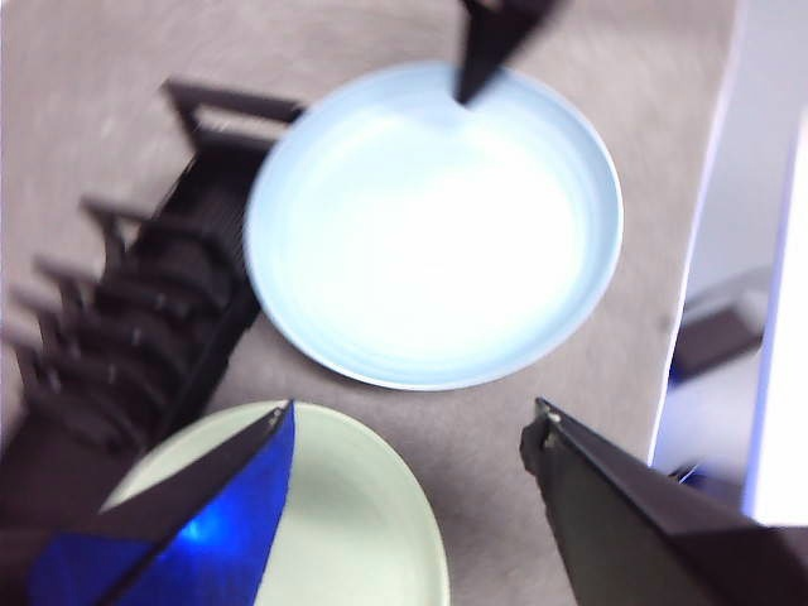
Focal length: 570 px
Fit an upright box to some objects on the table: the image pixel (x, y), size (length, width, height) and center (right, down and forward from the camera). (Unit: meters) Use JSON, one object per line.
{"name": "light blue plate", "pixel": [400, 234], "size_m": [0.218, 0.188, 0.086], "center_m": [0.019, -0.043, 0.354]}

